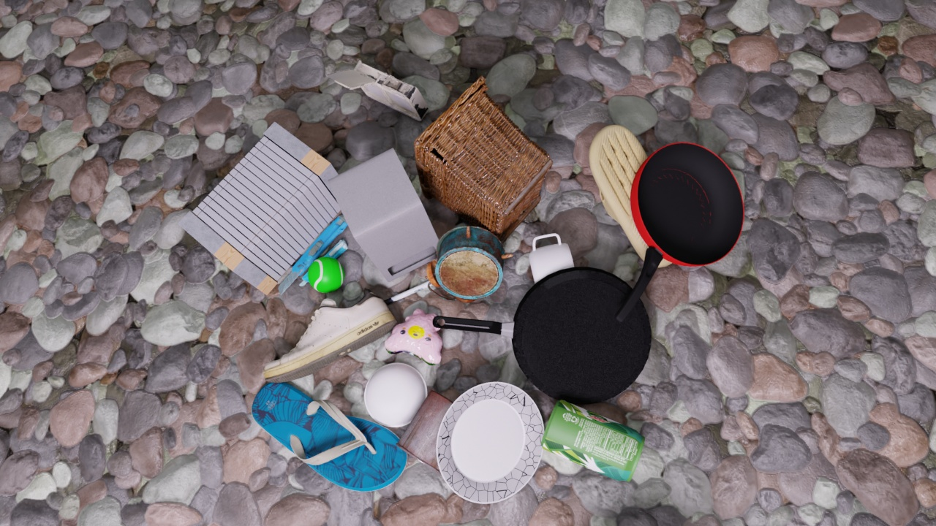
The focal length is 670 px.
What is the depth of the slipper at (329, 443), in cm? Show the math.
Edges: (252, 402), (402, 473)
Actual span across the line of sight ~ 27.6 cm
Span in the image = sqrt((402 - 252)**2 + (473 - 402)**2) = 166 px
Depth = focal length * actual span / span in the image = 670 * 27.6 / 166 = 111.4 cm
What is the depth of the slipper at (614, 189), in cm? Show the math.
Edges: (633, 134), (635, 251)
Actual span across the line of sight ~ 20.3 cm
Span in the image = sqrt((635 - 633)**2 + (251 - 134)**2) = 117 px
Depth = focal length * actual span / span in the image = 670 * 20.3 / 117 = 116.2 cm
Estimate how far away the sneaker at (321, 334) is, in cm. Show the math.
Edges: (263, 375), (389, 308)
Actual span across the line of sight ~ 24.6 cm
Span in the image = sqrt((389 - 263)**2 + (375 - 308)**2) = 143 px
Depth = focal length * actual span / span in the image = 670 * 24.6 / 143 = 115.3 cm
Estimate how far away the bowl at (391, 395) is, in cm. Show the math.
Edges: (395, 362), (395, 428)
Actual span across the line of sight ~ 11.2 cm
Span in the image = 428 - 362 = 66 px
Depth = focal length * actual span / span in the image = 670 * 11.2 / 66 = 113.7 cm
